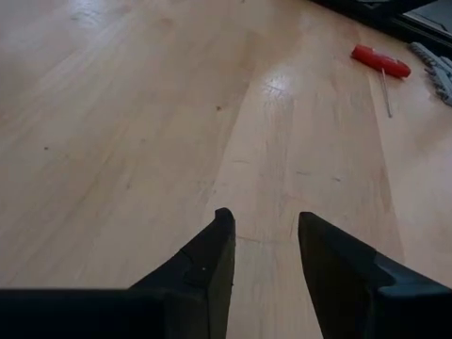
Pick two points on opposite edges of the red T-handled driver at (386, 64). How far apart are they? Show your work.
Real size: about 7.4 cm
Opposite edges: (354, 50), (409, 74)
Size in pixels = sqrt((409 - 354)^2 + (74 - 50)^2) = 60 px
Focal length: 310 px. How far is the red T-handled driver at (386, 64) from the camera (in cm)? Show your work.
Depth = focal length * real size / size in pixels = 310 * 7.4 / 60 = 38.2 cm
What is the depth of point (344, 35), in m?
0.42
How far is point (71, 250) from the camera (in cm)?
13.6
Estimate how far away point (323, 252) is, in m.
0.08
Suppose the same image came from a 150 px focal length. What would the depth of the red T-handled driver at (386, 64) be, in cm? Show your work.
Depth = focal length * real size / size in pixels = 150 * 7.4 / 60 = 18.5 cm
